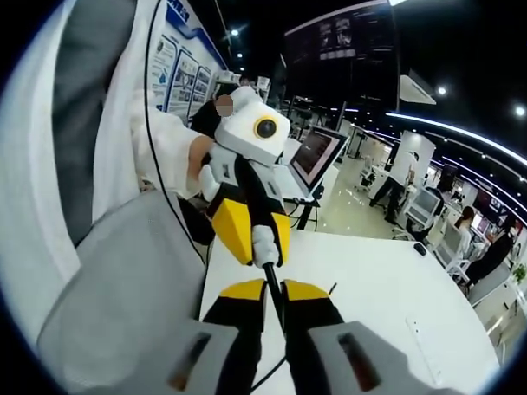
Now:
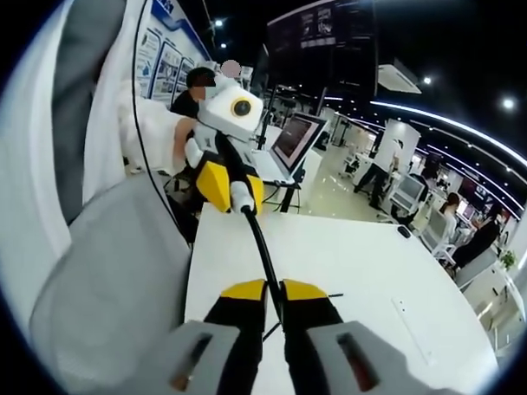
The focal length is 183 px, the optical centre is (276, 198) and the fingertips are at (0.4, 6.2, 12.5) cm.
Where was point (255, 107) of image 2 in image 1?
[281, 128]
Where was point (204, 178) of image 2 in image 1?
[221, 217]
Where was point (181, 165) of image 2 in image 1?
[196, 189]
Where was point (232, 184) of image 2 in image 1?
[255, 228]
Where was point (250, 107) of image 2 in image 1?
[276, 128]
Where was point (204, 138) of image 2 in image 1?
[221, 164]
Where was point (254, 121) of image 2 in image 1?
[280, 144]
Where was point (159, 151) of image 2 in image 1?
[173, 171]
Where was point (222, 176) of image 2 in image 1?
[242, 218]
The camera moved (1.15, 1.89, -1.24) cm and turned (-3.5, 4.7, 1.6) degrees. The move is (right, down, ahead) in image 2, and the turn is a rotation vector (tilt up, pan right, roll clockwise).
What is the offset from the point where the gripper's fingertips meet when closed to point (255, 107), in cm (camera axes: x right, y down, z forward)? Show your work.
Match in image 1: (281, 128)
Lens distortion: small
Corrected for the turn = (281, 128) rotated by (3.5, -4.7, -1.6) degrees = (264, 115)
Disparity in x = 264 - 255 = 9 px, too small to triangulate
Depth ≈ 21.0 cm
Right of the camera ≈ -2.7 cm
Down from the camera ≈ -11.5 cm
From the fingertips = (right, down, depth) - fingertips = (-2.7, -11.5, 21.0) - (0.4, 6.2, 12.5) = (-3.1, -17.7, 8.5) cm
Between the fingers? no
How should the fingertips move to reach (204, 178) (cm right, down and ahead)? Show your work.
Match in image 1: (221, 217)
Lens distortion: too large to triangulate
Depth ≈ 15.2 cm
Right of the camera ≈ -6.3 cm
Down from the camera ≈ -1.8 cm
From the fingertips = (right, down, depth) - fingertips = (-6.3, -1.8, 15.2) - (0.4, 6.2, 12.5) = (-6.7, -8.0, 2.7) cm
Between the fingers? no
